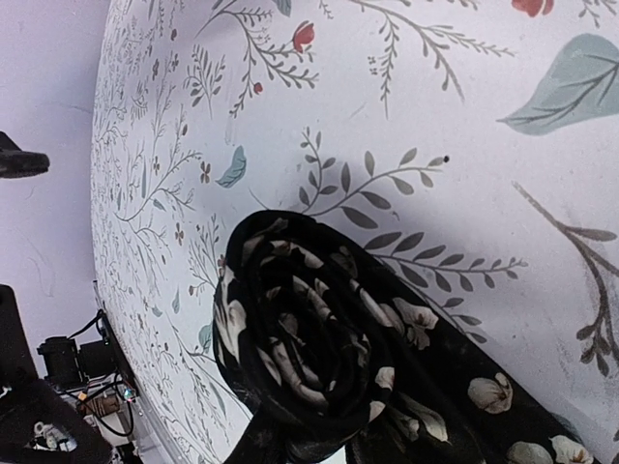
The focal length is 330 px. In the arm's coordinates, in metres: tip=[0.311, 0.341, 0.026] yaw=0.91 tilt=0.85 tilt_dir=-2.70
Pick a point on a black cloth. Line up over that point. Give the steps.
Black cloth: pixel (338, 358)
Going straight down, the gripper lands at: (350, 378)
Error right in the image ≈ 0.015 m, after correcting for the viewing angle (in raw pixels, the point is left of the landing spot)
Error up in the image ≈ 0.023 m
Image right, in the arm's axes = (cos(yaw), sin(yaw)) = (cos(0.91), sin(0.91)) = (0.614, 0.790)
Image up, in the arm's axes = (-sin(yaw), cos(yaw)) = (-0.790, 0.614)
Move = error right · image right + error up · image up = 0.015 · (0.614, 0.790) + 0.023 · (-0.790, 0.614) = (-0.009, 0.026) m
New position = tip + move = (0.311, 0.341) + (-0.009, 0.026) = (0.302, 0.367) m
Length of the move = √((-0.009)² + 0.026²) = 0.028 m
Lined up already (within 0.02 m)? 0.028 ≥ 0.02, so no
